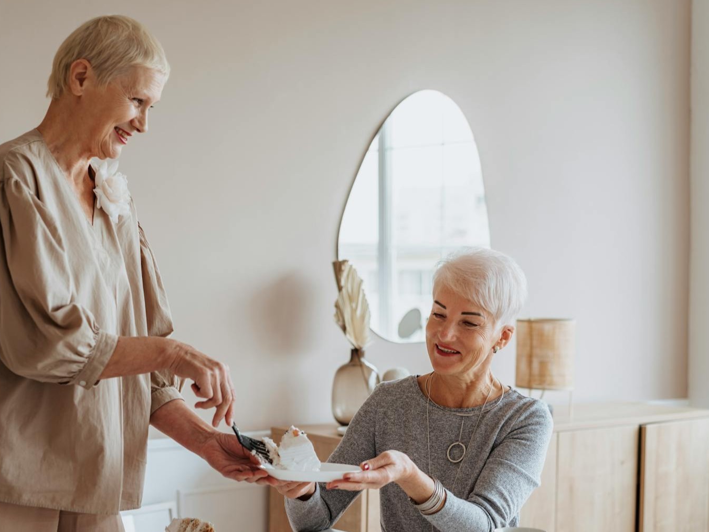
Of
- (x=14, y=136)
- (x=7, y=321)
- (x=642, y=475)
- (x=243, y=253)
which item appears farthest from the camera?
(x=642, y=475)

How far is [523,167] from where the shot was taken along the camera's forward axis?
3778 mm

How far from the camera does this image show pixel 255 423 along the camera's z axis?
2966 millimetres

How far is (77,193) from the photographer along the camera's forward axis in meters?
1.56

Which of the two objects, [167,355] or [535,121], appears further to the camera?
[535,121]

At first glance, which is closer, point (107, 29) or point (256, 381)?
point (107, 29)

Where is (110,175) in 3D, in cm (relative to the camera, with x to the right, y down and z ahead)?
(-43, -16, 158)

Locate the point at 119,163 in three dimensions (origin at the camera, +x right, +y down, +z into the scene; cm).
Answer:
(-70, -31, 265)

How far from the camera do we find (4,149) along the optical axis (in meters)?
1.41

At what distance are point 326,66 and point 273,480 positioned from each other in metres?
1.81

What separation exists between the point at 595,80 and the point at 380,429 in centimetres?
250

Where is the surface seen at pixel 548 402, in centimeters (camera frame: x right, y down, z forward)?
(80, 57, 380)

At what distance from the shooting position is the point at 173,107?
2.78 m

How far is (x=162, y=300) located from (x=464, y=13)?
2273 mm

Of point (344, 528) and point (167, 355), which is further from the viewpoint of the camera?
point (344, 528)

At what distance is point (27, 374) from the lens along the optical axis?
4.32 ft

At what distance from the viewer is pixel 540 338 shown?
327 cm

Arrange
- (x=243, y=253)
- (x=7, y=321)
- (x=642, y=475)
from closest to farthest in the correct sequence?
(x=7, y=321) → (x=243, y=253) → (x=642, y=475)

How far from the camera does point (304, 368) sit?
310 cm

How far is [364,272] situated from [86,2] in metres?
1.32

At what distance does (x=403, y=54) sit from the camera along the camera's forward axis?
3373 millimetres

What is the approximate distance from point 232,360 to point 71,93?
59.6 inches

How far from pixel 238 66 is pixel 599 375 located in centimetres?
218
